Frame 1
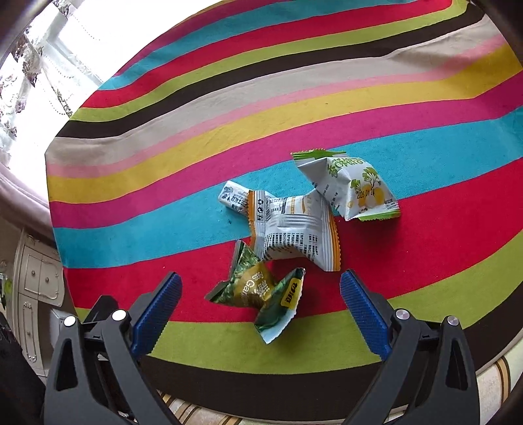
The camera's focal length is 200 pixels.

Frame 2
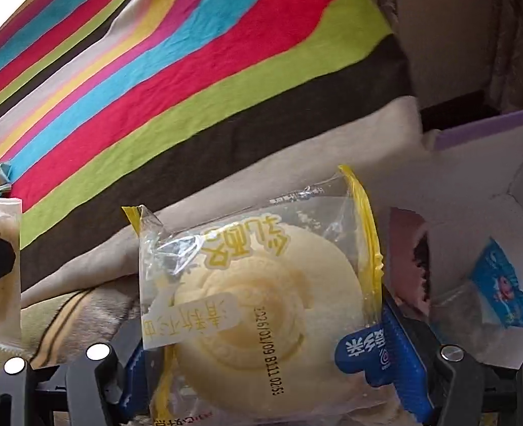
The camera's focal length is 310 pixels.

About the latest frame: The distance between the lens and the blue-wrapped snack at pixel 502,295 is 16.6 centimeters.
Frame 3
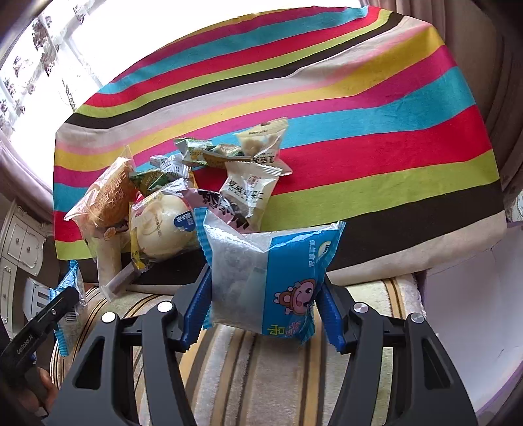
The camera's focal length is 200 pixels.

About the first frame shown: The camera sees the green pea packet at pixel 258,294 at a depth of 11.0 centimeters.
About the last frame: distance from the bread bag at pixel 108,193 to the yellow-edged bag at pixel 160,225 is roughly 8.7 centimeters
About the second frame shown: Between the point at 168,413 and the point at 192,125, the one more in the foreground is the point at 168,413.
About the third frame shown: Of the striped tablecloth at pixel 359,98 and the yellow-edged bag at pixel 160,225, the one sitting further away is the striped tablecloth.
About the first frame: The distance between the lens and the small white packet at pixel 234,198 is 16.8 centimeters.
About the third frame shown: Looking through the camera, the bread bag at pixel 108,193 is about 18.5 centimeters away.
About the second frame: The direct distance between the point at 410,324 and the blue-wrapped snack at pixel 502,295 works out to 14.9 centimeters.
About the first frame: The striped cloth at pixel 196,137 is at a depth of 24.4 centimeters.
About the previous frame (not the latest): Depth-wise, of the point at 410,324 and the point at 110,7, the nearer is the point at 410,324.
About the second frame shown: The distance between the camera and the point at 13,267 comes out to 12.0 centimeters.
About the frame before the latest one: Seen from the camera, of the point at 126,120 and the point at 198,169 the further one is the point at 126,120.
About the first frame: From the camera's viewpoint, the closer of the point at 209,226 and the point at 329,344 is the point at 329,344.
